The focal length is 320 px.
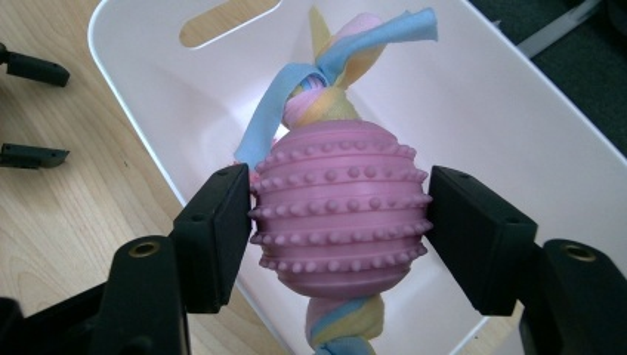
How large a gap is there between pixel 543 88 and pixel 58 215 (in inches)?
14.11

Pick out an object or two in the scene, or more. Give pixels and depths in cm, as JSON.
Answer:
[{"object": "white rectangular plastic bin", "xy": [479, 95], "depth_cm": 20.8}]

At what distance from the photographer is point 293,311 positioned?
256 millimetres

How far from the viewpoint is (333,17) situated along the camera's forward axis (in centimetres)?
26.0

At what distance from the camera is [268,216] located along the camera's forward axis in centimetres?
8.2

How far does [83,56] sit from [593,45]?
1681 millimetres

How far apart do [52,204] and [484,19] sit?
0.345m

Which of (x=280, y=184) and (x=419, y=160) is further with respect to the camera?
(x=419, y=160)

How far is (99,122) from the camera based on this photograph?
0.952 feet

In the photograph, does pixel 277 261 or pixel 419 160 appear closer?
pixel 277 261

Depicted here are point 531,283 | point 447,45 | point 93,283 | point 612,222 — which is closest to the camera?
point 531,283

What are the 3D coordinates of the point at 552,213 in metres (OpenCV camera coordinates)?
(0.150, 0.023, 0.200)

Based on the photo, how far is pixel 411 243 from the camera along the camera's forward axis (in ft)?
0.275

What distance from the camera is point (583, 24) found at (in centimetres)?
128.1

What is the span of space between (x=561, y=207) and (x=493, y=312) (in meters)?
0.164

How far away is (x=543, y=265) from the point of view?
0.064 m

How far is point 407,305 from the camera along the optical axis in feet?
0.851

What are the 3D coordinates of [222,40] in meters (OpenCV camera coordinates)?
(-0.065, -0.099, 0.232)
